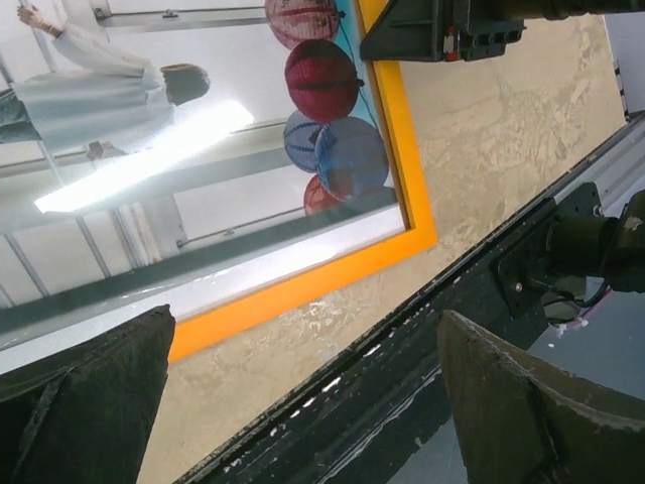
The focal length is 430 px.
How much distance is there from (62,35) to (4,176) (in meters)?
0.084

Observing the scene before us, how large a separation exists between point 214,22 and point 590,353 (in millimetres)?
546

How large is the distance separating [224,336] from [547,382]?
23.2 cm

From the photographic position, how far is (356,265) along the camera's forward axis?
13.12 inches

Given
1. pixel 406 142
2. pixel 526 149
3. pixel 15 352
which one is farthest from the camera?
pixel 526 149

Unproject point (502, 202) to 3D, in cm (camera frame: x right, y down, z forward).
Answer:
(18.2, -4.0, 43.5)

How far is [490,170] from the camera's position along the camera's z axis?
425 mm

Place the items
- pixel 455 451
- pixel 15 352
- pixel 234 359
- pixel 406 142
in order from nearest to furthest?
1. pixel 15 352
2. pixel 234 359
3. pixel 406 142
4. pixel 455 451

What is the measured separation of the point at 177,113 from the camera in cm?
27.3

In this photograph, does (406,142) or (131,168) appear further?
(406,142)

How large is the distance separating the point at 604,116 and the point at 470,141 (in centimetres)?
24.8

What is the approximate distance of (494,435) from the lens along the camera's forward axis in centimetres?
9.7

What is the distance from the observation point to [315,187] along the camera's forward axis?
0.321 meters

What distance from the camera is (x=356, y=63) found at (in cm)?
33.4

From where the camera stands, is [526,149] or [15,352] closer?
[15,352]

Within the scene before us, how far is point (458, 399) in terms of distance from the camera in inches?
4.83

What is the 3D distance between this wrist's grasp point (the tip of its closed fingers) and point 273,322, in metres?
0.172

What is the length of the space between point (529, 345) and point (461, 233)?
163 millimetres

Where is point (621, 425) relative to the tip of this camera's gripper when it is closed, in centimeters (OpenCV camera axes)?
(4.6, -0.1, -9.2)

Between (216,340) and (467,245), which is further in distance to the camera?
(467,245)

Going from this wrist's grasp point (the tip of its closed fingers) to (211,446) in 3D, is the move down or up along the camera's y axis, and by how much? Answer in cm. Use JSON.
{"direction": "down", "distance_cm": 11.4}

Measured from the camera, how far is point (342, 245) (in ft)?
1.089

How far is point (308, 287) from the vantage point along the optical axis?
1.032 ft

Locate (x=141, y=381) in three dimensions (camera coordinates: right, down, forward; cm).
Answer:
(-5.0, 3.9, 11.9)

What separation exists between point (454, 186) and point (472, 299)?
0.372 feet

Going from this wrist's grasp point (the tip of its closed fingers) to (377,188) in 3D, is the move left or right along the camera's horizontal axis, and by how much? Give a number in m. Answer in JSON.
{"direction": "right", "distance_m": 0.050}

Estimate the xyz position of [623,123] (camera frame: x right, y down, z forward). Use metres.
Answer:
(0.390, -0.153, 0.551)
